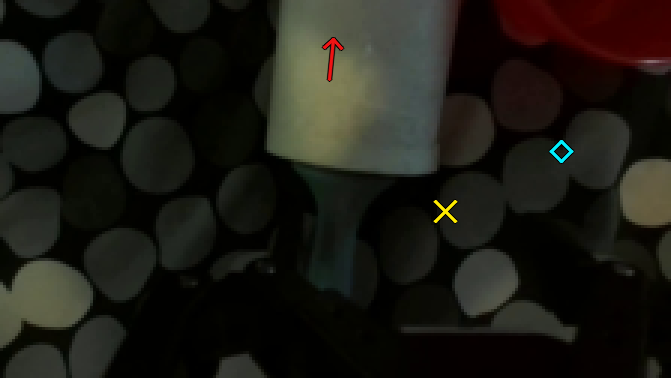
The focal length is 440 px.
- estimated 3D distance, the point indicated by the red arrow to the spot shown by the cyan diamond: 10.8 cm
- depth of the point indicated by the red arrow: 13.3 cm
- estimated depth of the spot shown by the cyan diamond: 18.0 cm
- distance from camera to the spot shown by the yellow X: 17.9 cm
